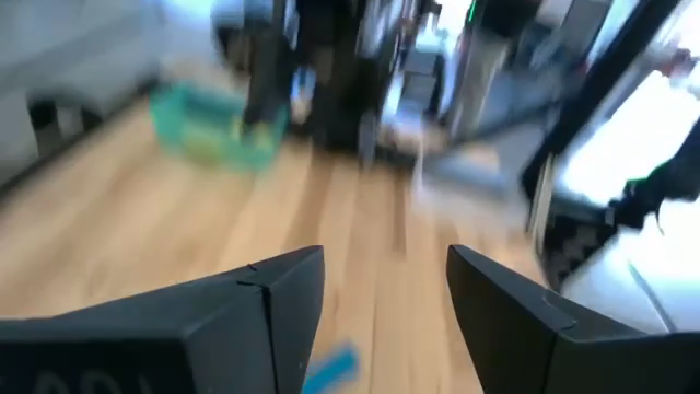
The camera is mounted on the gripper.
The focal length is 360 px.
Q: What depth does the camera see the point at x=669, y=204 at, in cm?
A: 67.7 centimetres
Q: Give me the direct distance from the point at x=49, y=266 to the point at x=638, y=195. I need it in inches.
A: 36.8 inches
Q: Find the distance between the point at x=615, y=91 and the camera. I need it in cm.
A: 56.7 centimetres
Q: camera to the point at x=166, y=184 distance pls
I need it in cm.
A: 49.2 centimetres
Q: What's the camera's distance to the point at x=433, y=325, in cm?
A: 43.7 centimetres
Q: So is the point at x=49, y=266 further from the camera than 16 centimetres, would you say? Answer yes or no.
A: yes
